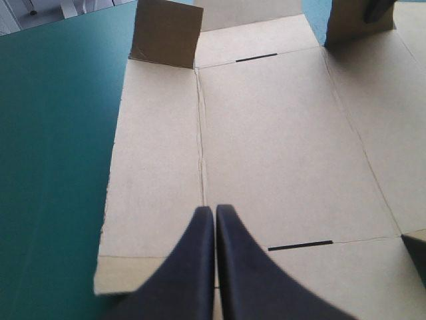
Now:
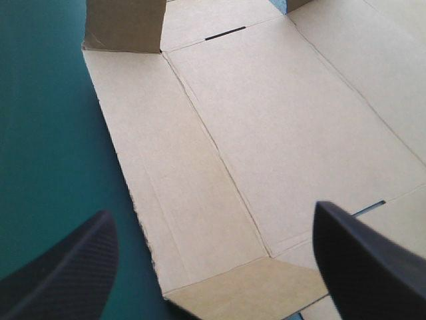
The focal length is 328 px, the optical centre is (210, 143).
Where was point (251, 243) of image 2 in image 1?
hidden
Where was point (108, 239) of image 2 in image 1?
on the gripper
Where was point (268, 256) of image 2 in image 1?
hidden
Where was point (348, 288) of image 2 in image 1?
on the gripper
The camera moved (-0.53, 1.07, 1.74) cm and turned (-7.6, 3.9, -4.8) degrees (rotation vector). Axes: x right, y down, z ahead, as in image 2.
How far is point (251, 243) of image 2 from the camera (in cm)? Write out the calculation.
In image 1: hidden, so can't triangulate
Depth ≈ 28.8 cm
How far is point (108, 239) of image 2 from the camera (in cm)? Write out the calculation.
In image 1: it moves with the camera, so can't triangulate
Depth ≈ 11.0 cm
